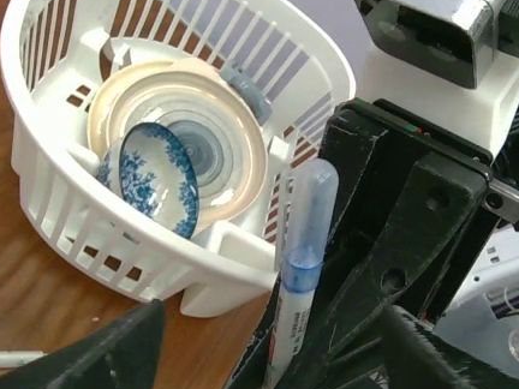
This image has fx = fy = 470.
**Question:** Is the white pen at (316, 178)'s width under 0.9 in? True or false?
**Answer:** true

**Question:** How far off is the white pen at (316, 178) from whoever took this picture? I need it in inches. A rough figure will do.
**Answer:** 5 in

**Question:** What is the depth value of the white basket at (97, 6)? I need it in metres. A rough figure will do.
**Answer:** 0.50 m

